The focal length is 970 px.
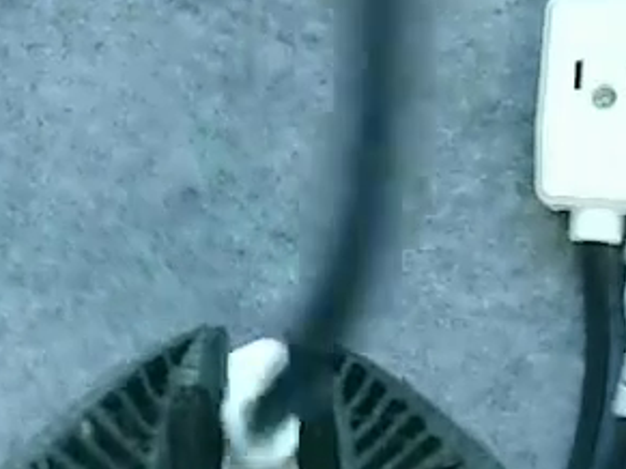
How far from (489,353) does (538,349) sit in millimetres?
11

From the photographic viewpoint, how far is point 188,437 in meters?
0.115

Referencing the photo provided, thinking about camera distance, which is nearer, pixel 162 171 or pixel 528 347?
pixel 528 347

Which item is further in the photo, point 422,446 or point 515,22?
point 515,22

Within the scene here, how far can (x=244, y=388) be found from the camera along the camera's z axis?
0.419 feet

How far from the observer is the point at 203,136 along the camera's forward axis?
0.262m

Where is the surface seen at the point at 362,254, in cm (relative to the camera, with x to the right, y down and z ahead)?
(1.2, 0.5, 24.0)

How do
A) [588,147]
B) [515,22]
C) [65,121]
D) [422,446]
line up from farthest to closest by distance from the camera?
1. [65,121]
2. [515,22]
3. [588,147]
4. [422,446]

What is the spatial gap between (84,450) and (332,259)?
0.142 m

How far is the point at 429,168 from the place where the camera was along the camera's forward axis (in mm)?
242

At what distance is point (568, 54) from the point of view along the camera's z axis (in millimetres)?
217

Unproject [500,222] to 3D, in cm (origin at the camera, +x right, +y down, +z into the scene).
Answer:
(4.5, -0.3, 23.3)

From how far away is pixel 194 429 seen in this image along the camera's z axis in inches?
4.55

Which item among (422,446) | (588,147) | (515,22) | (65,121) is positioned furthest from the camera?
(65,121)

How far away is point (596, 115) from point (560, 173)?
15 mm

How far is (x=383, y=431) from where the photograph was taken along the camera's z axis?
4.40 inches

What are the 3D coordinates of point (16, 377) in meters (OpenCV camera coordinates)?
(-0.077, 0.037, 0.257)

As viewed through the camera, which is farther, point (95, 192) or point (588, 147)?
point (95, 192)

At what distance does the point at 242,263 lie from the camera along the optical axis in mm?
248

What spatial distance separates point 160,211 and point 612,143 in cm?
11.7

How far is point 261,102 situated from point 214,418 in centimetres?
15.3

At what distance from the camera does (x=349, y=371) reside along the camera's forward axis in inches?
4.86

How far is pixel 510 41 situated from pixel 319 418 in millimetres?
154
